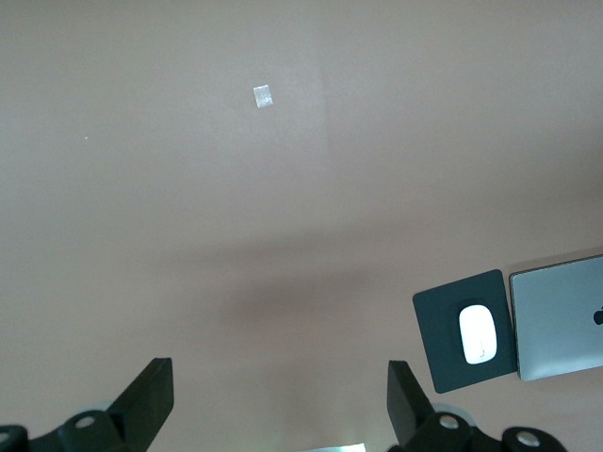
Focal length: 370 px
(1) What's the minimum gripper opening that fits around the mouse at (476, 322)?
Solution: I'd say 5.9 centimeters.
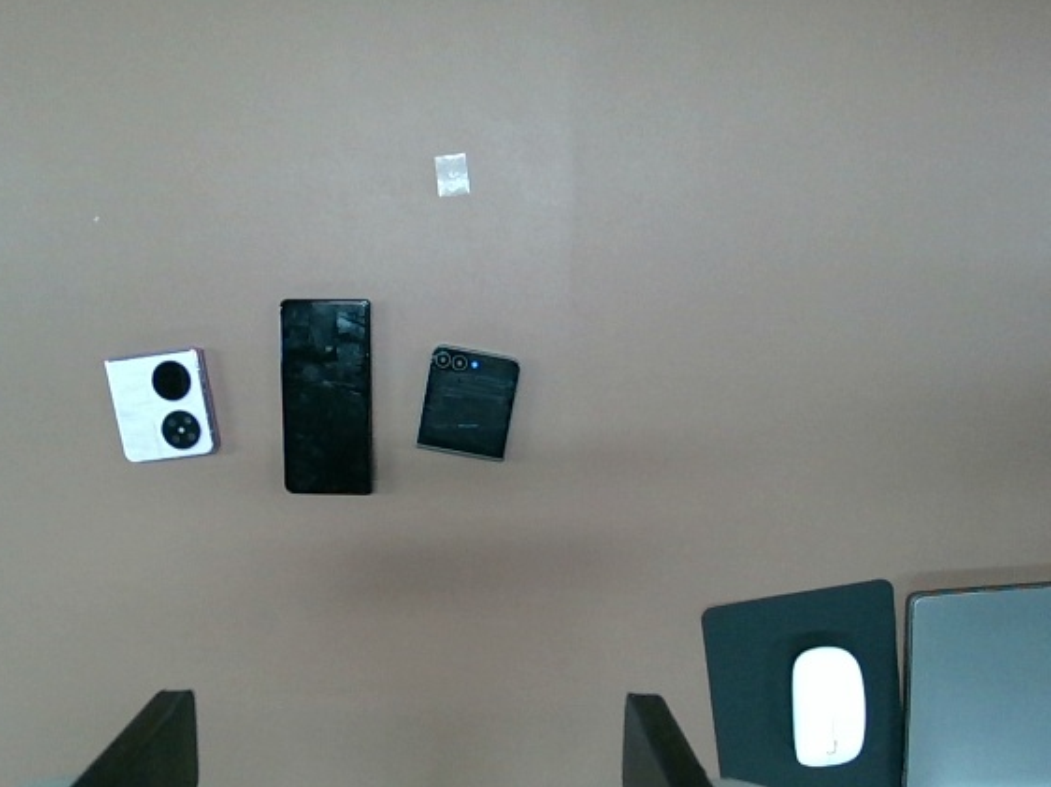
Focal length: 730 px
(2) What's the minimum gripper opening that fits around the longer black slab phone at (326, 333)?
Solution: I'd say 7.0 centimeters.
